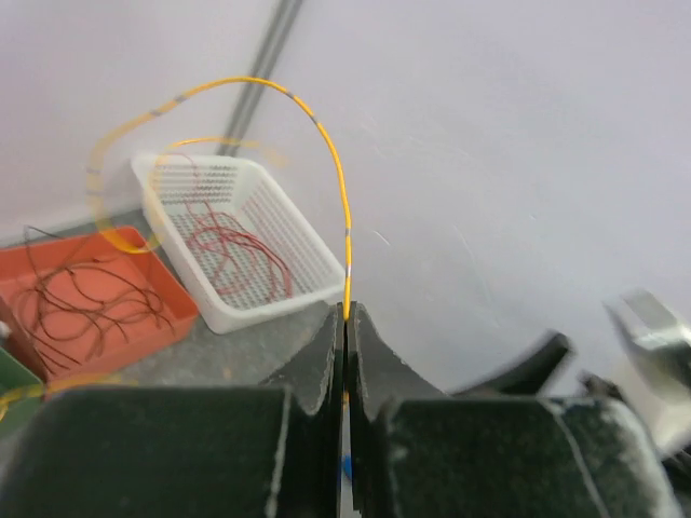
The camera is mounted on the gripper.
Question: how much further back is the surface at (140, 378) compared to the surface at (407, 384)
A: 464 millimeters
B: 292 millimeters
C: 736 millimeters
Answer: A

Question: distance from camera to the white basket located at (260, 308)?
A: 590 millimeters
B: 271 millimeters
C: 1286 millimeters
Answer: A

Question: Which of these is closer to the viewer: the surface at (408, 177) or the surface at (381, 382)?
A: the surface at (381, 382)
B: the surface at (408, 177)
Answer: A

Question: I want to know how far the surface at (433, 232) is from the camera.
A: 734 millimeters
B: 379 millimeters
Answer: A

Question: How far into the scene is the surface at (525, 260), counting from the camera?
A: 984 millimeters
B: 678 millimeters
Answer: B

